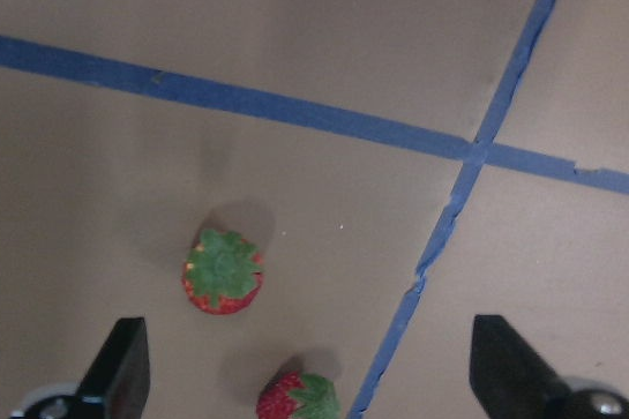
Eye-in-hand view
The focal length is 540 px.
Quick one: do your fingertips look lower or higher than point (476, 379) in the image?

In the image, the fingertips appear higher than point (476, 379).

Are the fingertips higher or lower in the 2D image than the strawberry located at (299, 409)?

In the 2D image, the fingertips appear higher than the strawberry located at (299, 409).

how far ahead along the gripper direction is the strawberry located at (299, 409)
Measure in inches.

2.6 in ahead.

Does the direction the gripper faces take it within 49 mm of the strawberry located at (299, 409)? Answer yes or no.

No.

